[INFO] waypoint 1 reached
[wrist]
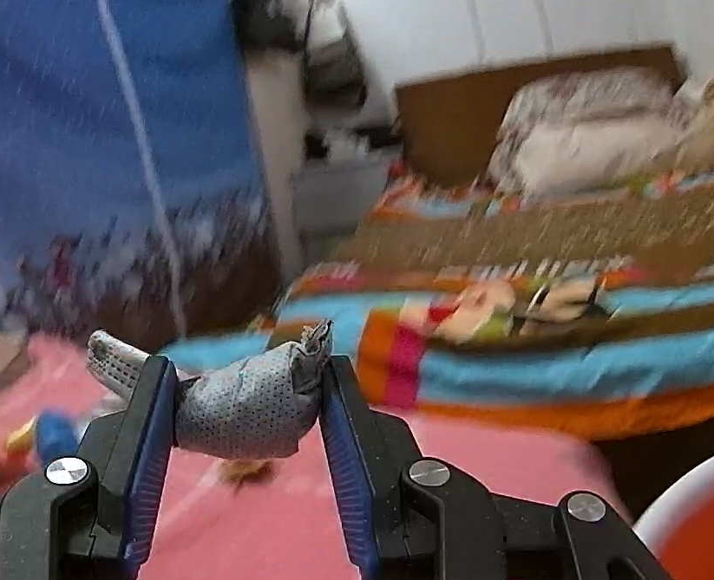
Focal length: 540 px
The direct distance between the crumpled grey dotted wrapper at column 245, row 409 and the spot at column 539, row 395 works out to 51 centimeters.
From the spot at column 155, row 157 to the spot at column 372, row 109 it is 150 centimeters.
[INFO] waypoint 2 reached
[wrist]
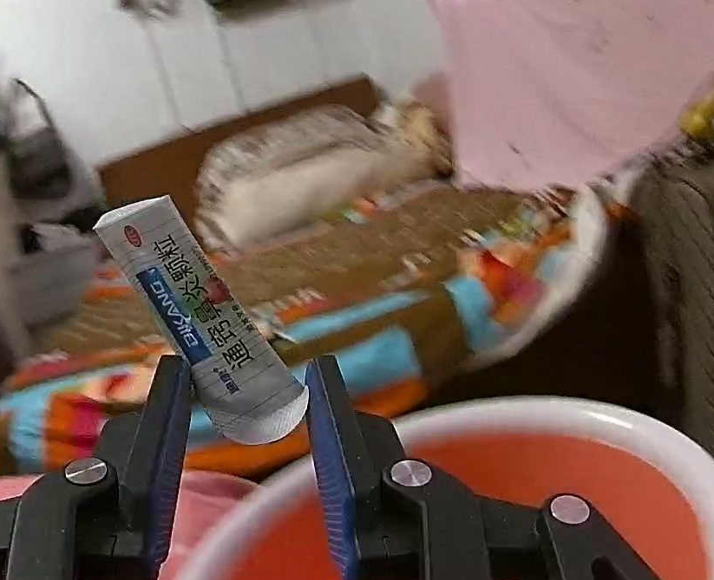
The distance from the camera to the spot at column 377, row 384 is 62 centimeters.
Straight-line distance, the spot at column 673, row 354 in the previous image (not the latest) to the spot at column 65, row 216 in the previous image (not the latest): 110 centimeters.
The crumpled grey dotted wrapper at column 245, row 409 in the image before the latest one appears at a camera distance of 11 centimeters.
